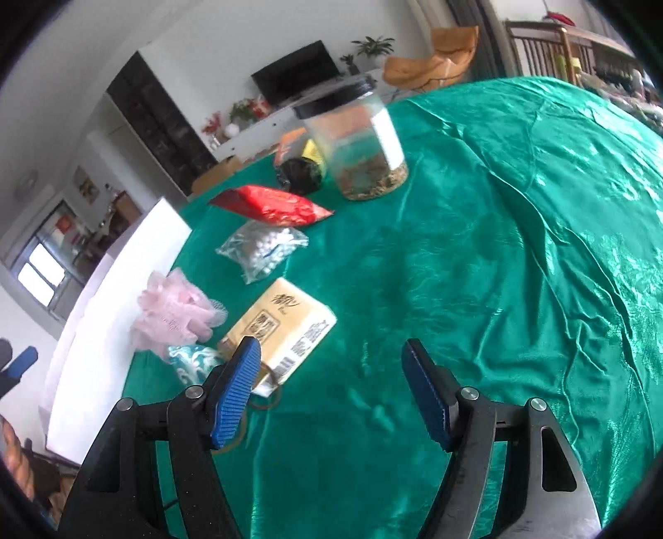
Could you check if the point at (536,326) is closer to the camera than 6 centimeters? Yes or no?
No
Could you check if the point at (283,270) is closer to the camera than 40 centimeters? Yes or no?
Yes
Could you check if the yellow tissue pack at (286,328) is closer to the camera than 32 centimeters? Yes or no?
Yes
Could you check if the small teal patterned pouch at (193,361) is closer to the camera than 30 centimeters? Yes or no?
Yes
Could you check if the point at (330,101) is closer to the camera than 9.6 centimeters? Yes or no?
No
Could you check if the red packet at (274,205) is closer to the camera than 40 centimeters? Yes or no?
Yes
